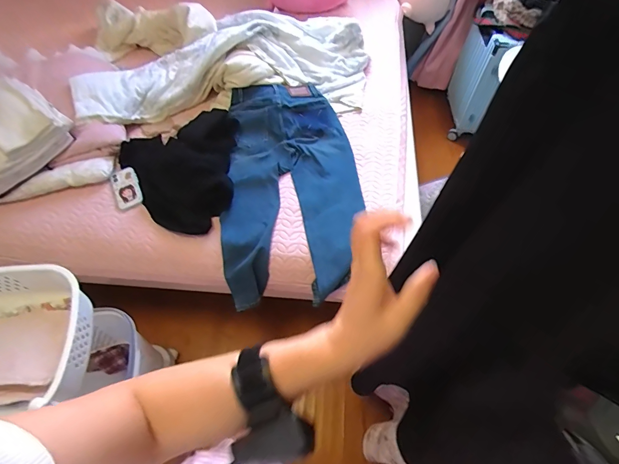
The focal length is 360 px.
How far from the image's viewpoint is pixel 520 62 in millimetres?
190

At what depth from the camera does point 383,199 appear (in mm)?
1074

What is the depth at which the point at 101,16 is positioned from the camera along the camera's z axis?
4.261ft

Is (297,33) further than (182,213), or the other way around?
(297,33)

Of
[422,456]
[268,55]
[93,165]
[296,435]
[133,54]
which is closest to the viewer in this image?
[296,435]

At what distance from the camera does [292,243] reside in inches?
40.15

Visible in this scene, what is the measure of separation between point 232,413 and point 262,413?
26 mm

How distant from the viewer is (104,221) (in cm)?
106.8

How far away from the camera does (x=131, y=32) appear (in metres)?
1.345

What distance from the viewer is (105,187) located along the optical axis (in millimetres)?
1109

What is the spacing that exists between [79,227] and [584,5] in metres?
1.213

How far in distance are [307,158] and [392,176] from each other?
271 millimetres

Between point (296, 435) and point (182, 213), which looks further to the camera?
point (182, 213)

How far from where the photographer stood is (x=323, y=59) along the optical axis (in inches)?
52.23

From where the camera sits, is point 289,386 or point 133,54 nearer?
point 289,386

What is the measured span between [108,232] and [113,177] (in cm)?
18.3

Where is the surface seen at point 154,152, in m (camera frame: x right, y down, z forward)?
(-0.506, -0.262, 1.188)

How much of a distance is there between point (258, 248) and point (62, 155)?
0.647 metres

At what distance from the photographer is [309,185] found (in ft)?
3.597

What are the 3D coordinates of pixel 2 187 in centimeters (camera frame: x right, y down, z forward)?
(-89.2, -12.8, 105.5)

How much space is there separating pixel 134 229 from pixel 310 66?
829 millimetres

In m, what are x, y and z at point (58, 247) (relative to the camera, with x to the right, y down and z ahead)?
(-0.732, 0.044, 1.060)

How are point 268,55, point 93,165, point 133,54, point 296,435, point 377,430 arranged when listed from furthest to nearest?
point 133,54 → point 268,55 → point 93,165 → point 377,430 → point 296,435
